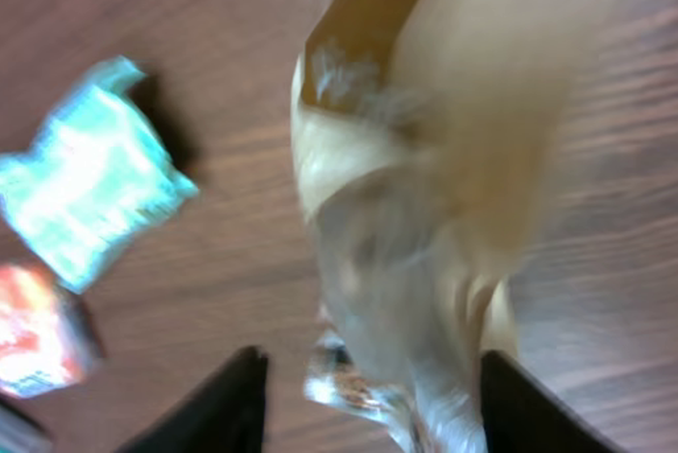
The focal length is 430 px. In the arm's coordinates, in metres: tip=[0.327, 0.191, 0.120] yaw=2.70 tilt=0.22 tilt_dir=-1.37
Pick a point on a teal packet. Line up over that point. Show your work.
Teal packet: at (95, 186)
Where the gripper would land: (417, 226)
Error right in the picture ~ -0.160 m
Error up in the picture ~ 0.016 m
Picture right, in the arm's axes = (cos(yaw), sin(yaw)) = (cos(2.70), sin(2.70)) = (-0.904, 0.427)
Picture up, in the arm's axes = (-sin(yaw), cos(yaw)) = (-0.427, -0.904)
Move = error right * picture right + error up * picture up = -0.160 * (-0.904, 0.427) + 0.016 * (-0.427, -0.904) = (0.138, -0.083) m
New position = tip + move = (0.327, 0.191) + (0.138, -0.083) = (0.465, 0.108) m
Distance to move = sqrt(0.138**2 + (-0.083)**2) = 0.161 m
Lined up before moving (within 0.02 m)? 0.161 >= 0.02, so no
